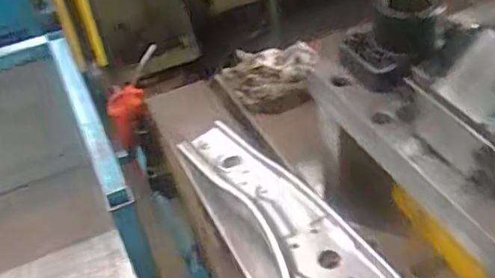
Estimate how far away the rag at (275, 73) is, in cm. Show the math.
Edges: (221, 70), (312, 70)
Actual size: about 16.3 cm
Size in the image = 312 - 221 = 91 px
Focal length: about 550 px
Depth = focal length * actual size / size in the image = 550 * 16.3 / 91 = 98.5 cm
